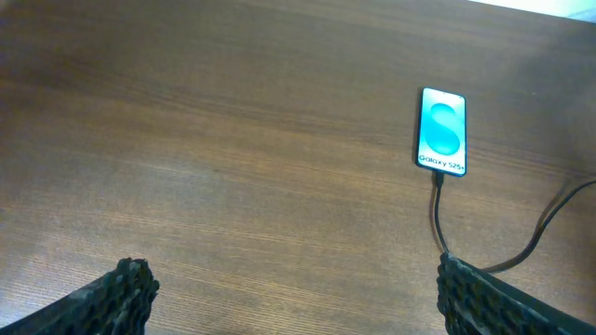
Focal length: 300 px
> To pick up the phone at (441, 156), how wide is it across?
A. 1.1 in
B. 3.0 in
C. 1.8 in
B.
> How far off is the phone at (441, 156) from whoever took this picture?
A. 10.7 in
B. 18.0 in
B.
